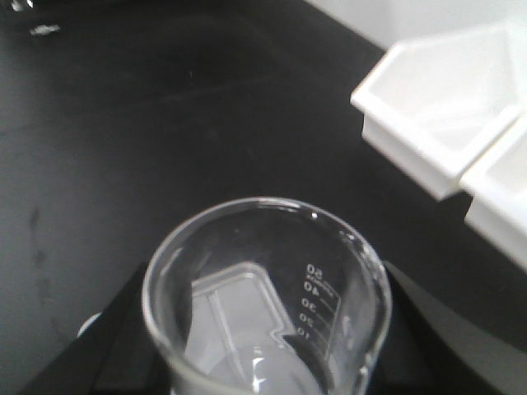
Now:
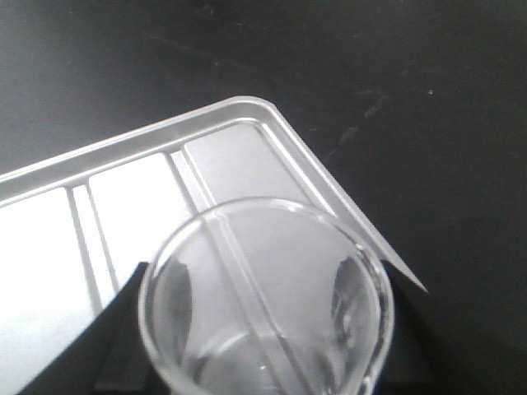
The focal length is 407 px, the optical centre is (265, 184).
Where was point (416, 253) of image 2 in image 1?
hidden
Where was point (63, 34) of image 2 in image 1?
[117, 199]
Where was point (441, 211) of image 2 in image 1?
hidden
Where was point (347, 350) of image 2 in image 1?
on the gripper
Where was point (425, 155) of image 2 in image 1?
hidden
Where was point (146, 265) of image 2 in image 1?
on the gripper
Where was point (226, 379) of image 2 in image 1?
out of view
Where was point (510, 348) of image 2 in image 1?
on the gripper
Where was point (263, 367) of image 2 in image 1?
out of view
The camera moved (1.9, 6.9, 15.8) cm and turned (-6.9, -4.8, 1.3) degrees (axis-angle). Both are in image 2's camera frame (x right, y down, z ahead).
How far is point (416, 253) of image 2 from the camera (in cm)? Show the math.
Match in image 1: hidden, so can't triangulate
Depth ≈ 16.5 cm
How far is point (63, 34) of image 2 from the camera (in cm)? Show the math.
Match in image 1: (117, 199)
Lens distortion: small
With the camera's turn undone = (117, 199) rotated by (6.9, 4.8, -1.3) degrees = (154, 153)
Shift in y = 153 - 34 = 119 px
Pixels from centre = 153 - 184 = -31 px
Depth = (focal length * move down - pixels from centre * move ahead) / shift = (407 * 6.9 - (-31) * 15.8) / 119 = (2808.3 - (-489.8)) / 119 = 3298.1 / 119 = 27.7 cm
